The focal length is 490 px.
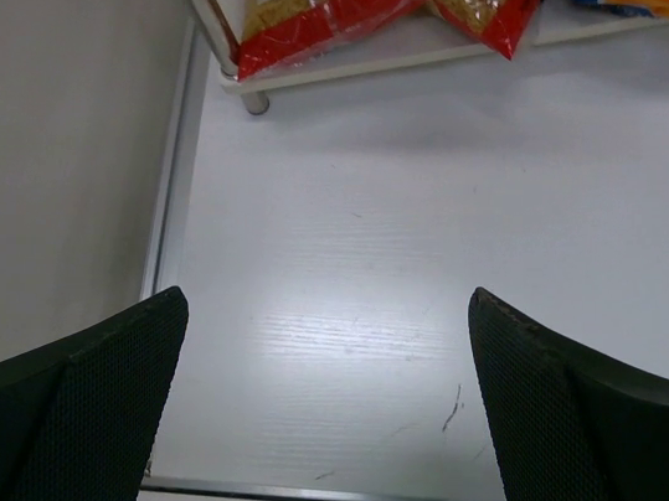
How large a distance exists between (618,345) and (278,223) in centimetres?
32.5

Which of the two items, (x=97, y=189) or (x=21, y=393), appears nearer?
(x=21, y=393)

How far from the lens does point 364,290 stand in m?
0.455

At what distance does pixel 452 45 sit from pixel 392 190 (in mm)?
143

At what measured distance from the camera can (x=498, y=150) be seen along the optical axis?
47.1cm

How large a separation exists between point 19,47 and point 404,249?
356mm

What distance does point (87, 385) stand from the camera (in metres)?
0.093

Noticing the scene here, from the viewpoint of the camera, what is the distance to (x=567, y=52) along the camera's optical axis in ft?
1.602

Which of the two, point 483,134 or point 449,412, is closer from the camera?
point 449,412

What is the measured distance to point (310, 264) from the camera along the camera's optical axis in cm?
47.0

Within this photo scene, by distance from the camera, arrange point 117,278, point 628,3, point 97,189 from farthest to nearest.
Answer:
point 117,278 → point 97,189 → point 628,3

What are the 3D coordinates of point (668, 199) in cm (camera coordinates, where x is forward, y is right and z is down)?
(43.3, 30.4, -4.7)

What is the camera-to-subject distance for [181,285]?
485 mm

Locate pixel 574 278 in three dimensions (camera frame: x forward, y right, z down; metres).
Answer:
(0.428, 0.213, 0.025)

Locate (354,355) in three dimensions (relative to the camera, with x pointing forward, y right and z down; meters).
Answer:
(0.440, 0.018, 0.094)

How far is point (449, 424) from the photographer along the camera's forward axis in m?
0.412

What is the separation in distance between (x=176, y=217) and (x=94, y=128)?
116 mm

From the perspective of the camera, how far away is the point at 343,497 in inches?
16.10

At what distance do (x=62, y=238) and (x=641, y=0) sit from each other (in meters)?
0.510

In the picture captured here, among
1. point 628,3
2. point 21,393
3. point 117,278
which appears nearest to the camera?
point 21,393

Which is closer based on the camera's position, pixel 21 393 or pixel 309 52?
pixel 21 393

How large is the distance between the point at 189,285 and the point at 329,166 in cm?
18.3

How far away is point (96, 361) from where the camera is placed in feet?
0.315
